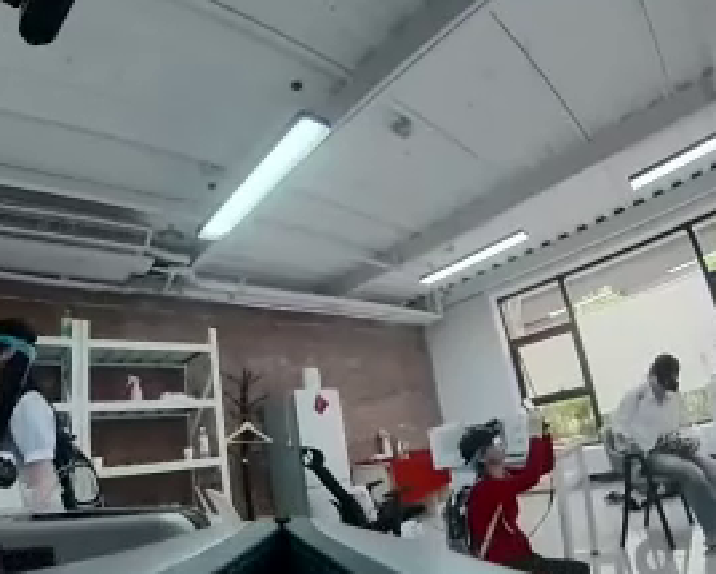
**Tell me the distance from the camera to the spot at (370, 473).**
About 400 centimetres

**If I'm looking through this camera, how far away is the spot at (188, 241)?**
About 328 centimetres

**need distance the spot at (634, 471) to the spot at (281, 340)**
About 334 centimetres

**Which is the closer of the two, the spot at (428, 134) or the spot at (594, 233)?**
The spot at (428, 134)

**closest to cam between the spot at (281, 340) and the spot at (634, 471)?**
The spot at (634, 471)

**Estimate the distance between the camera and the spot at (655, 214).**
About 415 centimetres

